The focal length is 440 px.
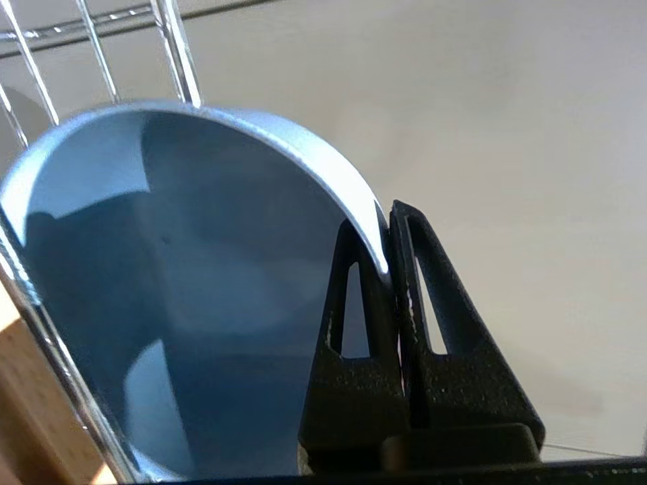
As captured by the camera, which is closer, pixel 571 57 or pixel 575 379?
pixel 571 57

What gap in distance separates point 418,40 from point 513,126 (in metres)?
0.062

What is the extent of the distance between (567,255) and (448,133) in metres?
0.094

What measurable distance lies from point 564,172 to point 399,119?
88 mm

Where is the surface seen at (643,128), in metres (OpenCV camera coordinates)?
(0.148, -0.053, 0.192)

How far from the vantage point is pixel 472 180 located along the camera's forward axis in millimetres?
229

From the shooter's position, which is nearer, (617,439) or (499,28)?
(499,28)

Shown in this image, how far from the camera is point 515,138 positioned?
0.213 m

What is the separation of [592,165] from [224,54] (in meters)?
0.201

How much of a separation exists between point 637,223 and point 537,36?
106 millimetres

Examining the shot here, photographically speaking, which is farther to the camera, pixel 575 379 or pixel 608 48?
pixel 575 379

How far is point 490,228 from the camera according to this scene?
9.35 inches

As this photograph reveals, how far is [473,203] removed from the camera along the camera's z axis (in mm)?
235

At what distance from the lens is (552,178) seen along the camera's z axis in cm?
21.5

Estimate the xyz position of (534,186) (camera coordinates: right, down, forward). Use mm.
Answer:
(109, -29, 220)

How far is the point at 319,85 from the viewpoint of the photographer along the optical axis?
0.234 meters

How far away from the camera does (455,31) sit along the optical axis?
20.1 cm

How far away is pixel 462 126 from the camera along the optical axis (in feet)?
0.718

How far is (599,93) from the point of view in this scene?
192 millimetres

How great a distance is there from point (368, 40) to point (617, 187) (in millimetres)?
143

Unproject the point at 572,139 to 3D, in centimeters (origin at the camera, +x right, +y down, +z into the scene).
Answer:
(12.1, -5.0, 20.4)
